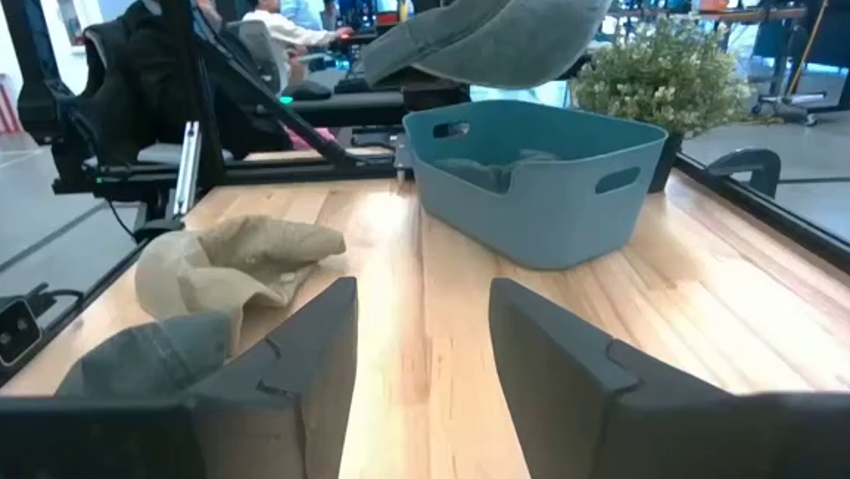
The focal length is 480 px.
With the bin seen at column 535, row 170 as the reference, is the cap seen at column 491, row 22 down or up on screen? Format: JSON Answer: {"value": "up"}
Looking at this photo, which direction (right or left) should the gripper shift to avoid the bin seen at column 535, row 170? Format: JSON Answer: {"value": "left"}
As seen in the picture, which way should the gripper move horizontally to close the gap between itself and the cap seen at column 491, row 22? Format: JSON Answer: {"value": "right"}
